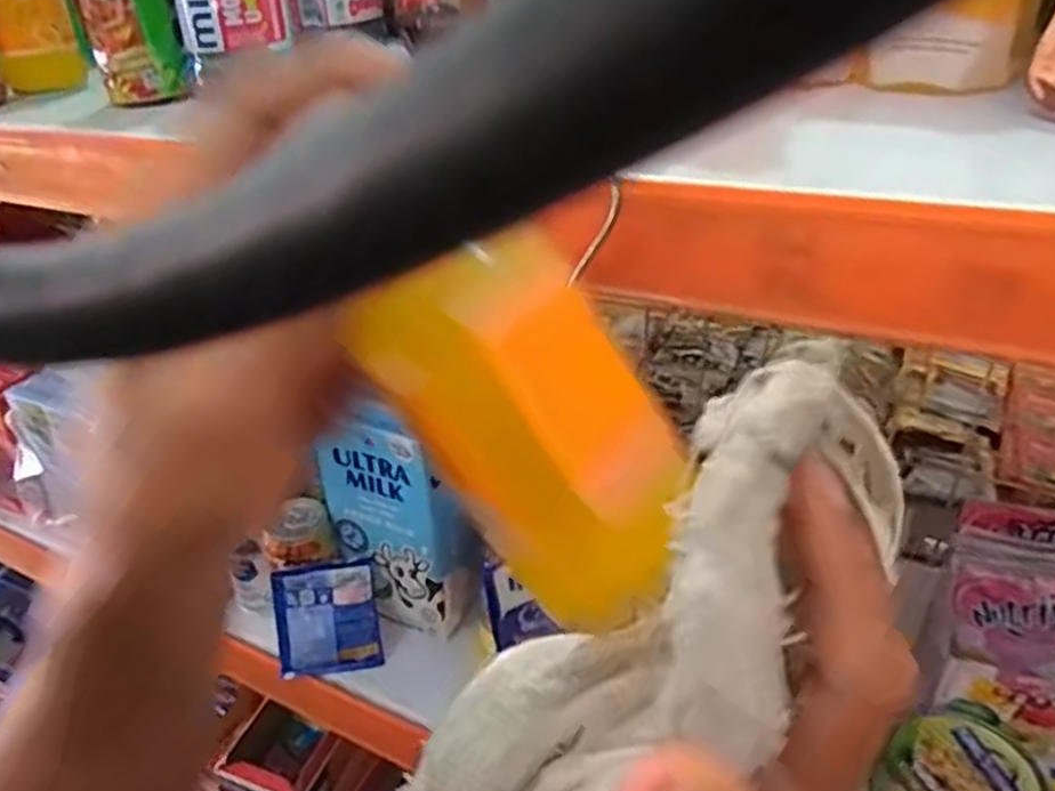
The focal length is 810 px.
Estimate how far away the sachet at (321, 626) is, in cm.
59.0
